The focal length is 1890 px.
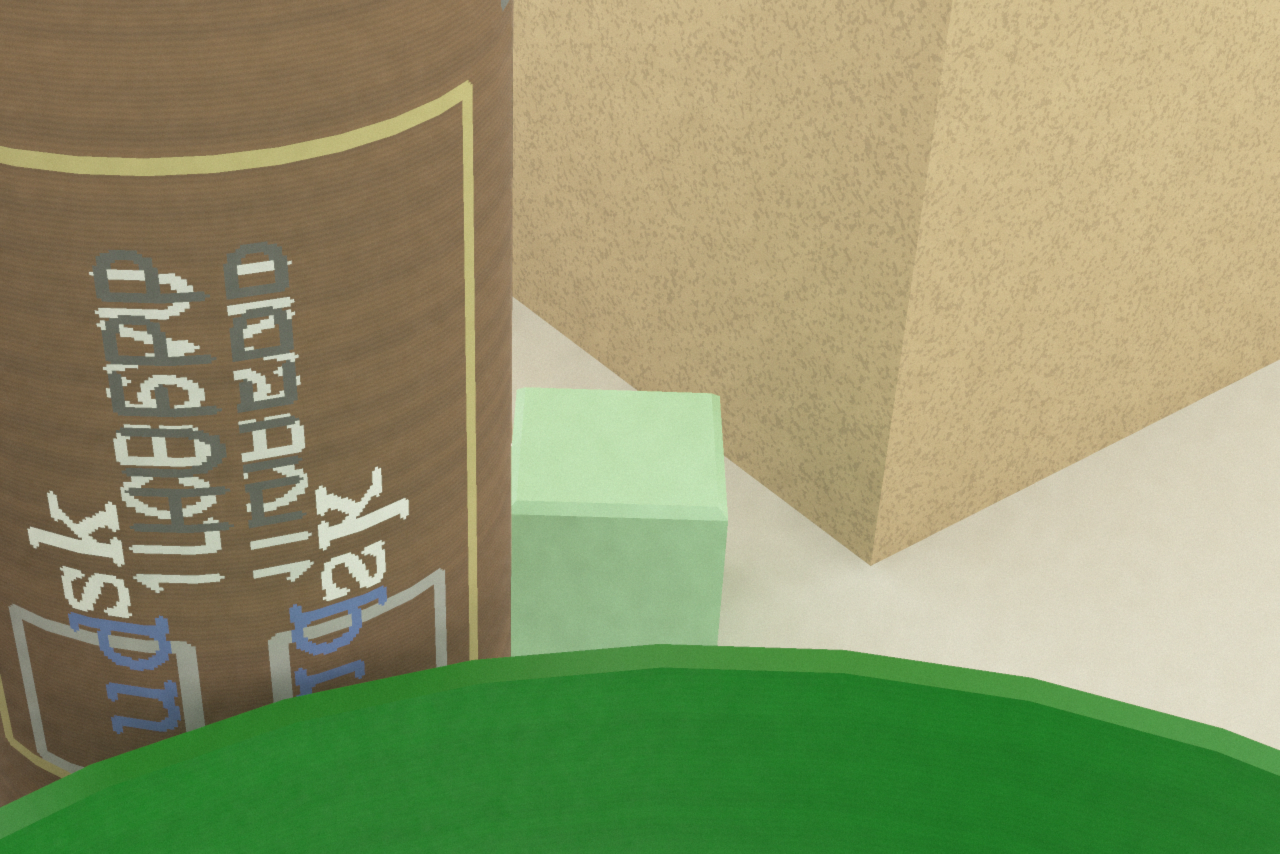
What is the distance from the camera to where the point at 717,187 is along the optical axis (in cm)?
27.3

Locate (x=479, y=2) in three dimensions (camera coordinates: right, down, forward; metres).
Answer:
(-0.012, -0.032, 0.141)

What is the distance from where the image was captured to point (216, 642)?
0.16 m

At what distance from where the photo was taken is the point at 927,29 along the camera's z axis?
0.23m

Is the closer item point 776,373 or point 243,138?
point 243,138

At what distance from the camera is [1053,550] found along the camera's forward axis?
27.9cm

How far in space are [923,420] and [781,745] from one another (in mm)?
108

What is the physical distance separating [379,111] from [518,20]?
17.0 centimetres

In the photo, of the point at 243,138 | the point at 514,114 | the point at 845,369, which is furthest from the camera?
the point at 514,114

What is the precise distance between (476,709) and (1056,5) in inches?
5.05

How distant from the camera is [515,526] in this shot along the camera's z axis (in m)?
0.24

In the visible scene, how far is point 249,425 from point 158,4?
35mm

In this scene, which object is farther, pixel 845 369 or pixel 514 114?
pixel 514 114

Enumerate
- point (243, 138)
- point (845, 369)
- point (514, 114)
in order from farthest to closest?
point (514, 114) → point (845, 369) → point (243, 138)

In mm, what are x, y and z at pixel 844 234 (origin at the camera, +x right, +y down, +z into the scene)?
(28, -26, 254)

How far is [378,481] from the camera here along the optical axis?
0.15 meters

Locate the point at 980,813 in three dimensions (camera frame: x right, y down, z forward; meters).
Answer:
(0.029, 0.033, 0.163)

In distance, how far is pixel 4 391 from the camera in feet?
0.47

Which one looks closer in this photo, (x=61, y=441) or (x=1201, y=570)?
(x=61, y=441)

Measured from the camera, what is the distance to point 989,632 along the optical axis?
263 millimetres

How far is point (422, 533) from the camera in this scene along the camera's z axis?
161mm

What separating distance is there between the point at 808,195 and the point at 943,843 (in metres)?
0.12
